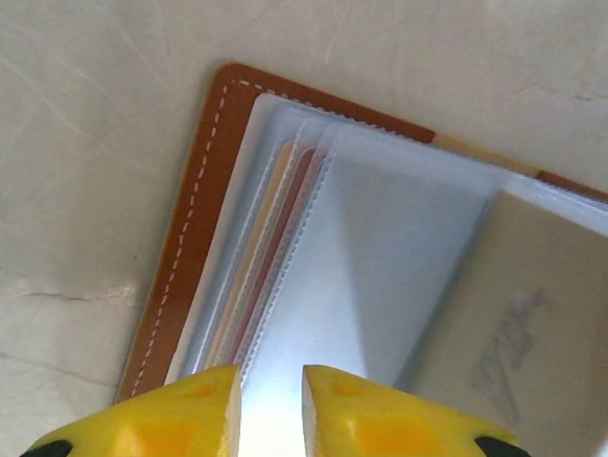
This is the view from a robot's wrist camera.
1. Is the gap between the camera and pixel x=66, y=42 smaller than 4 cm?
No
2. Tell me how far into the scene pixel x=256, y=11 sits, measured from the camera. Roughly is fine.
Around 9 cm
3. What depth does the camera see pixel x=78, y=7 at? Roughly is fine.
Around 8 cm
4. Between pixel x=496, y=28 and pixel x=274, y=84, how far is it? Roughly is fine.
Around 6 cm
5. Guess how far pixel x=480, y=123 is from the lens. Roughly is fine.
Around 13 cm
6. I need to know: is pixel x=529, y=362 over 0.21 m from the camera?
No
